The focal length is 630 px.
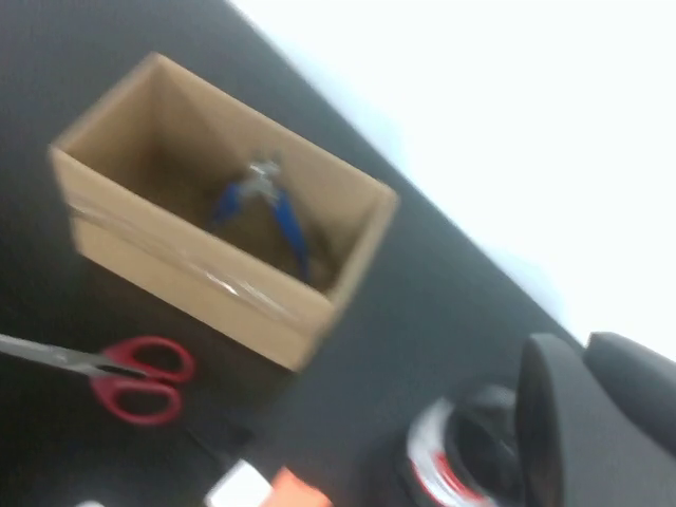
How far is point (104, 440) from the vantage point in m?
0.439

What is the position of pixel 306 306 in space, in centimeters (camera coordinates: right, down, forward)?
(-1.4, 2.8, 38.5)

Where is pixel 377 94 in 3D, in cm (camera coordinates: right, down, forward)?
(4.4, -15.1, 57.7)

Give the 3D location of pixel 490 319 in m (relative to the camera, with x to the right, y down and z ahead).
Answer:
(0.143, 0.052, 0.565)

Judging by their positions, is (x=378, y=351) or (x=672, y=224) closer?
(x=672, y=224)

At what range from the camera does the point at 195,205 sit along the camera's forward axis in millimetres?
539

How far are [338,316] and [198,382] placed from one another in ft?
0.419

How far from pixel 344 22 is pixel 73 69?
252 millimetres

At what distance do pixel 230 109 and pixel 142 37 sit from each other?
252 mm

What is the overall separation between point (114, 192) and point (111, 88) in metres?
0.254

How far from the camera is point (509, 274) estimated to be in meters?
0.594

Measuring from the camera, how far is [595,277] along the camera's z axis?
528mm

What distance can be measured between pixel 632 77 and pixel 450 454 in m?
0.263

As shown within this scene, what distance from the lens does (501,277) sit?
1.939ft

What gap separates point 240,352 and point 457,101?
0.265 m

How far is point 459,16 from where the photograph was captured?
1.522ft

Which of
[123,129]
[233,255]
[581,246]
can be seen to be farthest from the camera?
[581,246]

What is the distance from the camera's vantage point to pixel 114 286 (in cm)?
49.5

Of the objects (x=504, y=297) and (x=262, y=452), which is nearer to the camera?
(x=262, y=452)

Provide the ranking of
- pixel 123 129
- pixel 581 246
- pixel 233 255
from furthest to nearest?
pixel 581 246, pixel 123 129, pixel 233 255

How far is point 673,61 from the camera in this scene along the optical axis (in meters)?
0.378

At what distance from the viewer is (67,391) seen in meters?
0.450
